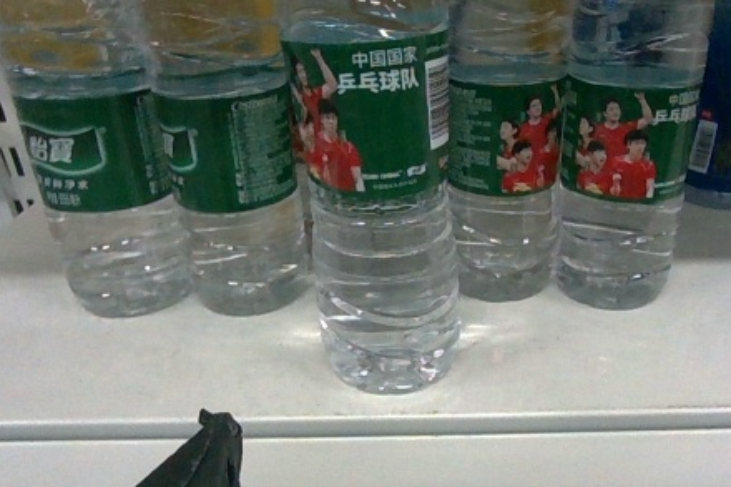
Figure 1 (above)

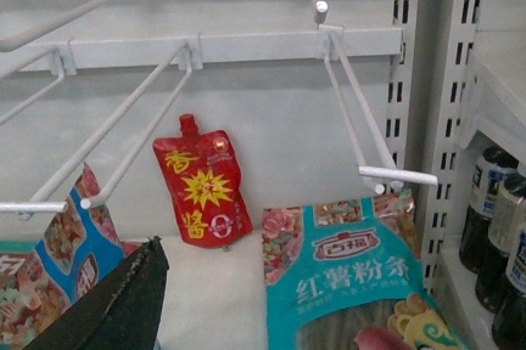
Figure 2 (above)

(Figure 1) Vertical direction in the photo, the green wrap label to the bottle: up.
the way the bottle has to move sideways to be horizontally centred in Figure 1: right.
